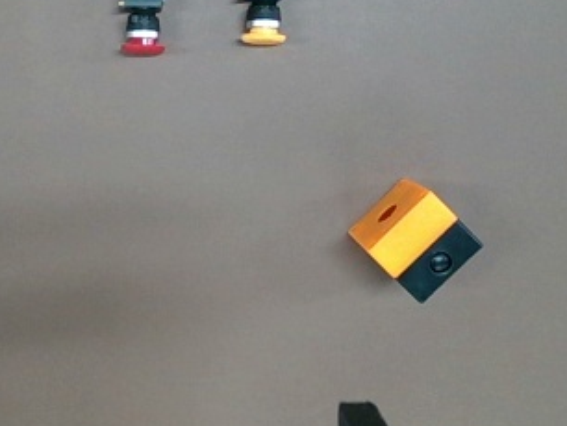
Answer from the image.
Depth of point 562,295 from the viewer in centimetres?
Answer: 72.1 centimetres
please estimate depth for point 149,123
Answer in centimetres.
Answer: 63.4 centimetres
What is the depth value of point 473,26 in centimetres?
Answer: 65.8 centimetres
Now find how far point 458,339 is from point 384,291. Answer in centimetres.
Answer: 8.6 centimetres
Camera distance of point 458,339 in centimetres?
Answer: 71.6 centimetres
